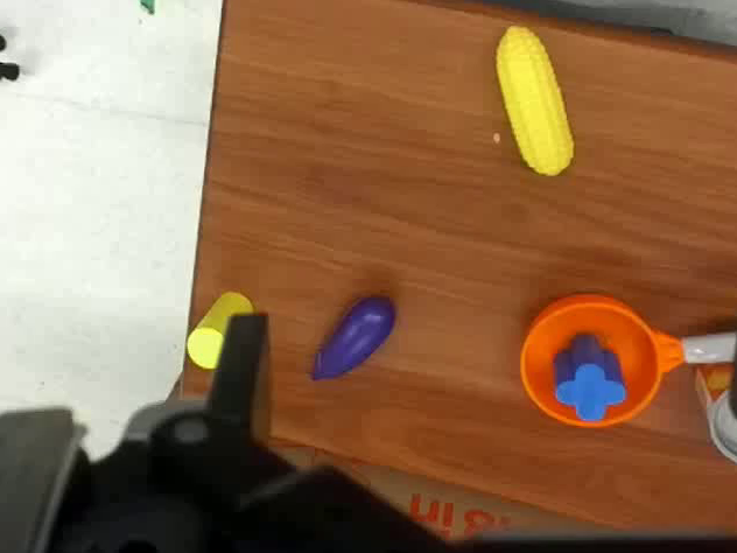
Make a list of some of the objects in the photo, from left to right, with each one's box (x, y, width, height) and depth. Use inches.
- purple toy eggplant: [311, 296, 84, 84]; 23.5 in
- yellow toy corn: [497, 27, 77, 149]; 20.6 in
- blue flower-shaped block: [554, 334, 72, 88]; 22.3 in

